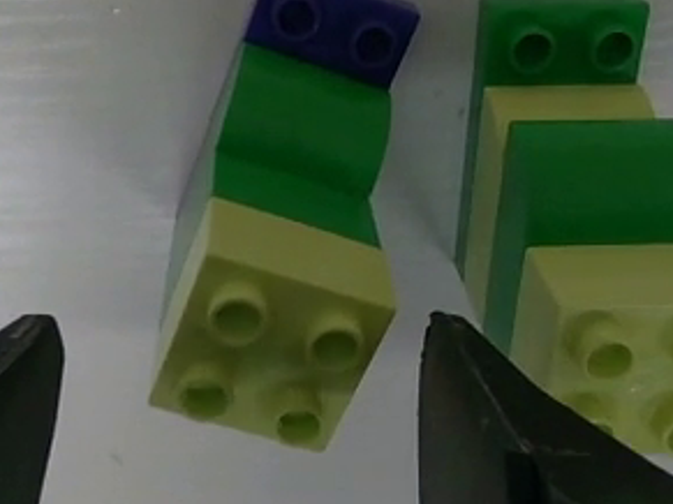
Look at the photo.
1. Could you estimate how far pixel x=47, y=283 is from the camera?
about 0.210 meters
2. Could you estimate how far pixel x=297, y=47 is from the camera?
about 0.180 meters
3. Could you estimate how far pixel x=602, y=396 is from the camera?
about 0.153 meters
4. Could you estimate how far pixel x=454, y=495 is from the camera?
about 0.113 meters
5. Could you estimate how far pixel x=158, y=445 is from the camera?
about 0.236 meters
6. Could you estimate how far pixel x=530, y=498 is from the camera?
about 0.085 meters
